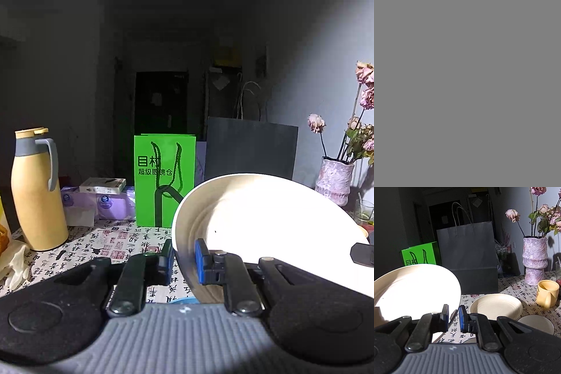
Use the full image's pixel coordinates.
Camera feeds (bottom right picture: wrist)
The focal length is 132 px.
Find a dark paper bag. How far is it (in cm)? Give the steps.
Position in the image: (467, 259)
Edge pixels: (463, 225), (475, 293)
Apparent size = √((475 − 463)² + (293 − 225)²) = 69 px
Actual size ≈ 32.8 cm
Depth = focal length × actual size / apparent size = 132 × 32.8 / 69 = 62.7 cm
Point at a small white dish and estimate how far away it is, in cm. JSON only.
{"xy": [537, 323], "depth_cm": 30.4}
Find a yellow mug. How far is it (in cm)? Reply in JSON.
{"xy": [547, 293], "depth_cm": 38.2}
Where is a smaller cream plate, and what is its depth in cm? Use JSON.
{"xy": [496, 305], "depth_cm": 50.8}
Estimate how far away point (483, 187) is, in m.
2.729
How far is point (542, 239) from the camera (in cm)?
48.5
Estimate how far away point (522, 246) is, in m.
1.536
